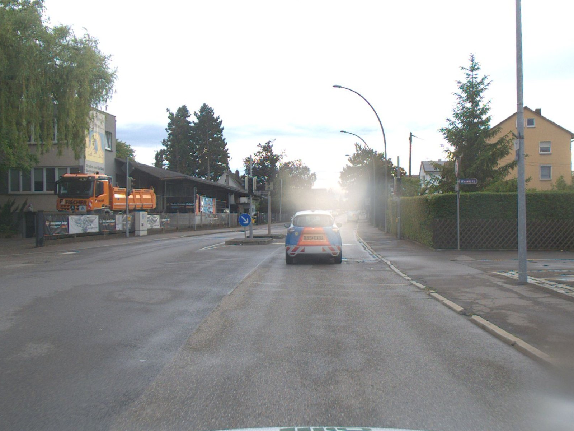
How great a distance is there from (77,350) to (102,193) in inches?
1078

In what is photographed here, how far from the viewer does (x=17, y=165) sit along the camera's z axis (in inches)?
1397

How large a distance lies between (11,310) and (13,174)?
3467cm

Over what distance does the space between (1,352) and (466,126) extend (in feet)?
95.2

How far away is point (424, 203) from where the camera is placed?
2320 centimetres

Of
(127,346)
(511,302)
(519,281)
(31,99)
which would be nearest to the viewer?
(127,346)

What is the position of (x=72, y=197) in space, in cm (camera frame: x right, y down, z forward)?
(-1184, -98, 3216)

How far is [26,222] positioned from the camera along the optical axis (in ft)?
131

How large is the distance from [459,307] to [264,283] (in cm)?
444

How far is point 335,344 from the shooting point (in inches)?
264

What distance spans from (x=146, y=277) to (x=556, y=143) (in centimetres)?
6061

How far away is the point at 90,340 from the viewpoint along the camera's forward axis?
6814mm

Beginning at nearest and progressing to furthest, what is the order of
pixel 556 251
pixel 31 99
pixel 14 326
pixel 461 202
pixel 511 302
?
pixel 14 326 → pixel 511 302 → pixel 556 251 → pixel 461 202 → pixel 31 99

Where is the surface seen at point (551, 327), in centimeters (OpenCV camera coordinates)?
(334, 135, 728)

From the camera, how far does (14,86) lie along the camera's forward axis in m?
24.6

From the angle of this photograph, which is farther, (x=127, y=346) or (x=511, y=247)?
(x=511, y=247)

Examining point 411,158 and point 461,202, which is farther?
point 411,158

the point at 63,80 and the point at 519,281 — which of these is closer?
the point at 519,281

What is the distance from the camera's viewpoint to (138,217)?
112ft

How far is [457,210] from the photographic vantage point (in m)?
21.2

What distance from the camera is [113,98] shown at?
2930 centimetres

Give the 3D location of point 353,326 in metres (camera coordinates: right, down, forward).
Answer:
(0.89, 1.42, 7.77)

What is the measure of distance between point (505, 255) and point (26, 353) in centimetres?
1523
